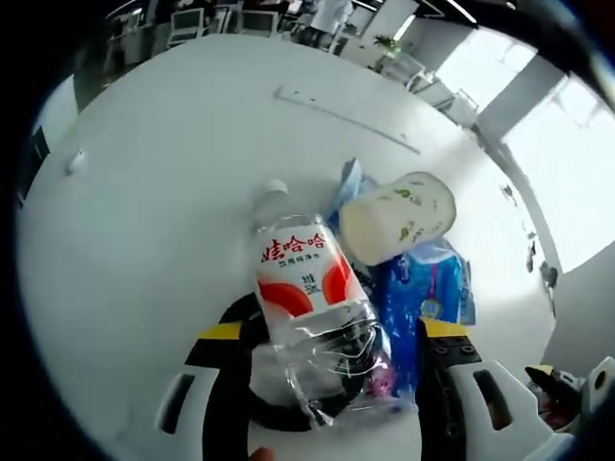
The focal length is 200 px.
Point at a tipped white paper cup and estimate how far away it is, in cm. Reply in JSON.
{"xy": [398, 217], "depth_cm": 13.5}
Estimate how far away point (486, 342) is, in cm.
21.4
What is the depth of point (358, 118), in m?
0.325
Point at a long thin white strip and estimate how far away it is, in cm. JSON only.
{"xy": [346, 121], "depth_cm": 30.1}
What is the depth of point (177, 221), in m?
0.136
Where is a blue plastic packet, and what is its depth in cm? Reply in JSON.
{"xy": [422, 297], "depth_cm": 15.8}
